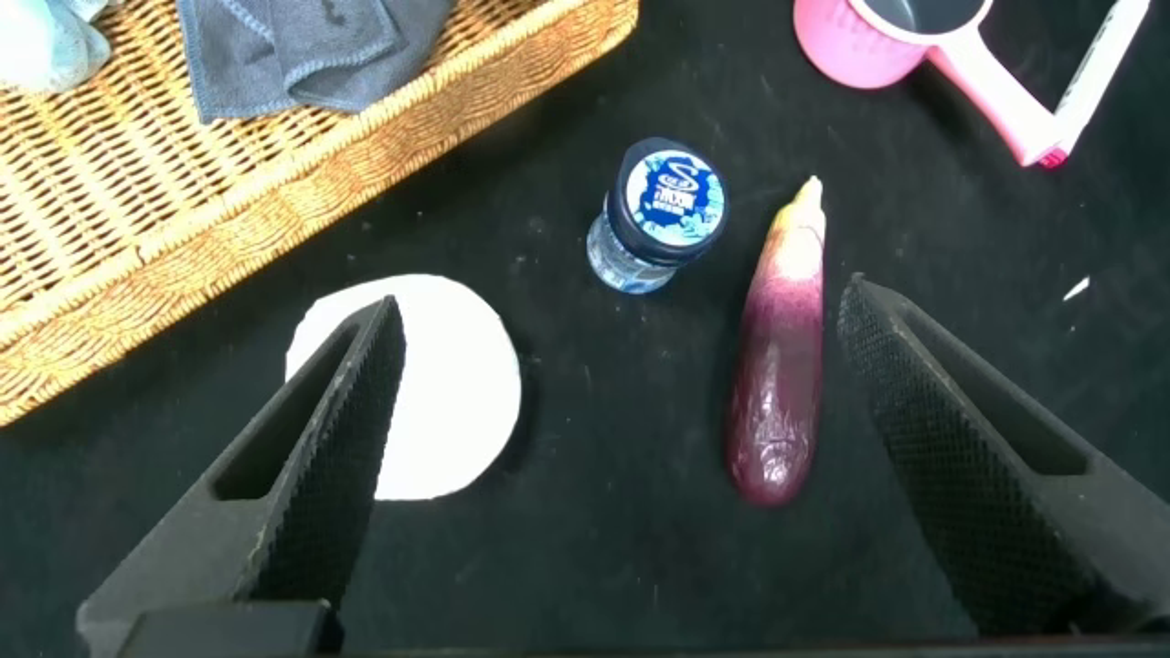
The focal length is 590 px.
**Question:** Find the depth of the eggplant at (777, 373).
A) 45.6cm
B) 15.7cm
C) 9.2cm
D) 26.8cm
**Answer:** D)

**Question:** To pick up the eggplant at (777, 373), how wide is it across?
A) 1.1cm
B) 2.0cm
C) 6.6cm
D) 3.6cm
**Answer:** D)

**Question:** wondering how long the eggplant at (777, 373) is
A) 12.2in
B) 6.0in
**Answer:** B)

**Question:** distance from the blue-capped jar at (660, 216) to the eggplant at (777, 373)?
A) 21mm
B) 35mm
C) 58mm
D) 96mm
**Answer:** D)

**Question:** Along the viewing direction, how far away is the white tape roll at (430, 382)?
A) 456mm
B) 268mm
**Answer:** B)

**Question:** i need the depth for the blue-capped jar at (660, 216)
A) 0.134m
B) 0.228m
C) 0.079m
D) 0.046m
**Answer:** B)

